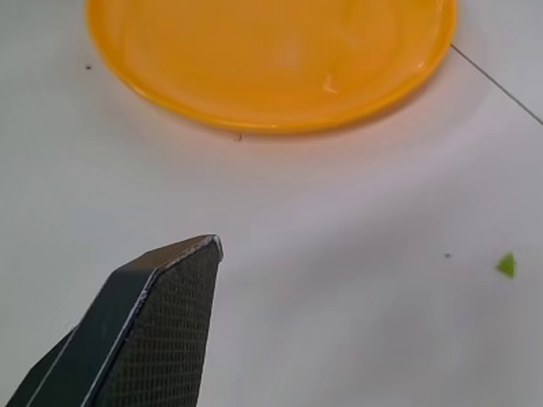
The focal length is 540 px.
Order the point at (380,317) and the point at (204,245) by distance to the camera: which is closest? Answer in JSON.
Answer:
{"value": "point at (204,245)"}
Is the point at (449,366) more distant from the camera than 90 mm? Answer in JSON.
Answer:
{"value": true}
Looking at this photo, what's the depth of the point at (509,281) in millimetres? Answer in JSON.
Answer:
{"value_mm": 234}
What is the distance between the camera and the point at (233,171) in millimetres? Answer in JSON.
Answer:
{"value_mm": 271}
